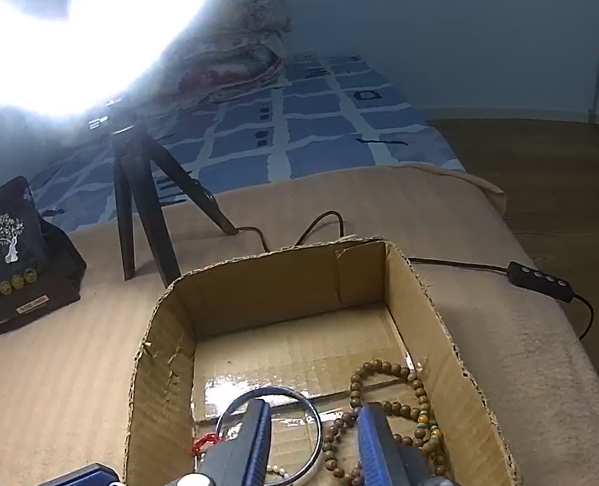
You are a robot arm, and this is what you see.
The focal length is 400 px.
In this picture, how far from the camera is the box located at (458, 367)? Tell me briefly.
That's 18.6 cm.

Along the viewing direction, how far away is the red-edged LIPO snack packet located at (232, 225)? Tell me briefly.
This image doesn't seem to have a red-edged LIPO snack packet in it.

